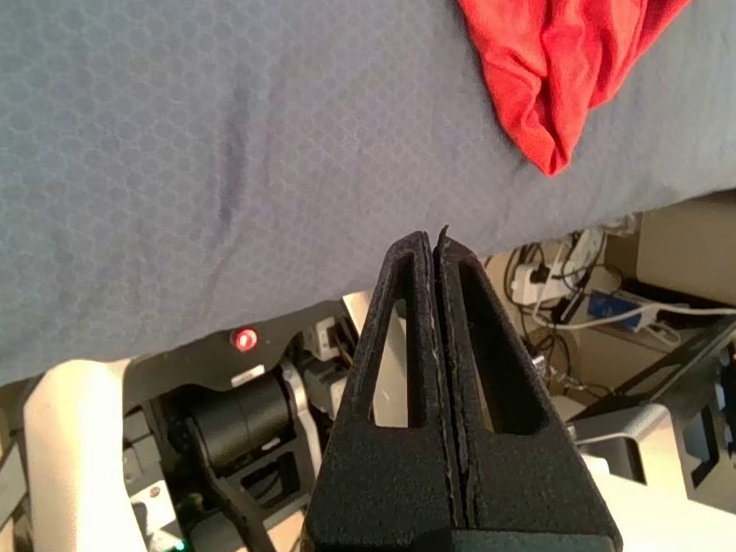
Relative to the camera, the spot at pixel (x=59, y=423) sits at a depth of 0.546 m.
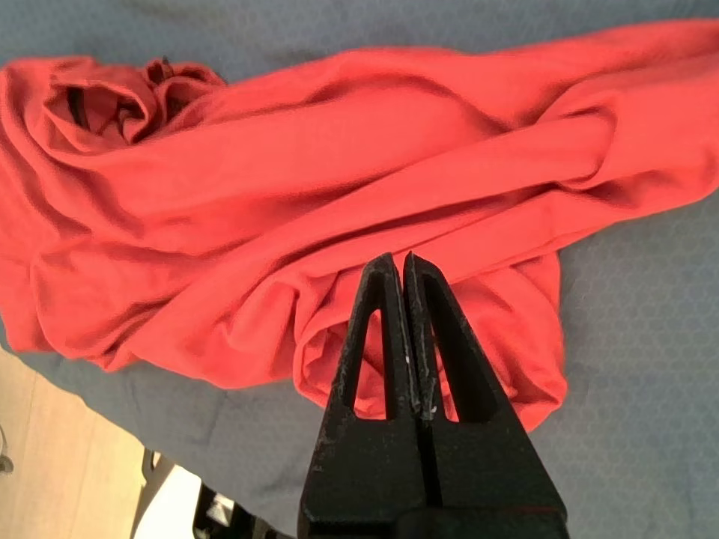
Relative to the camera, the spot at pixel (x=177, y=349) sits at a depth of 0.262 m.
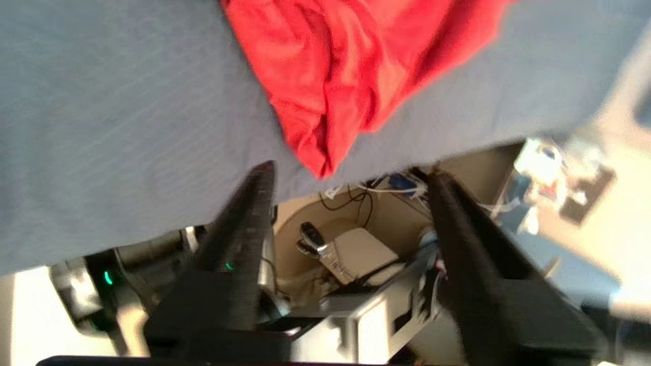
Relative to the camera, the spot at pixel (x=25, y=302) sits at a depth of 0.499 m.
